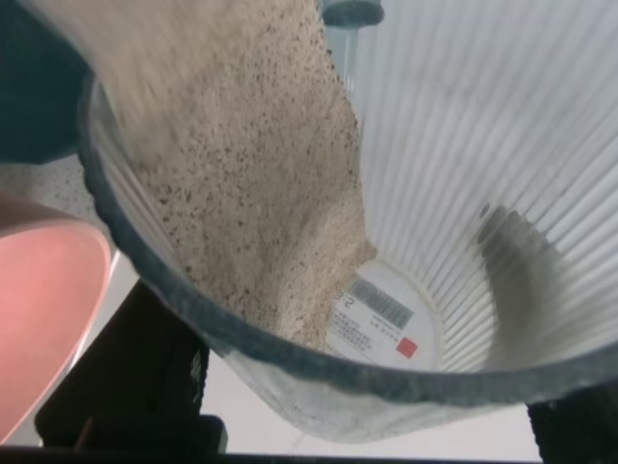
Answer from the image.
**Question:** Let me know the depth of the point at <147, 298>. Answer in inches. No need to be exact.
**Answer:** around 3 inches

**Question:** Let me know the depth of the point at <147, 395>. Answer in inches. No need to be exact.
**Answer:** around 3 inches

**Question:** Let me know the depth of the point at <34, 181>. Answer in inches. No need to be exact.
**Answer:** around 9 inches

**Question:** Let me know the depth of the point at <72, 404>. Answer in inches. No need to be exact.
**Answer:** around 3 inches

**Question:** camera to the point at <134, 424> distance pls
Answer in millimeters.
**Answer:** around 63 millimeters

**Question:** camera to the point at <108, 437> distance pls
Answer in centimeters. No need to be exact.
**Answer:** around 6 centimeters

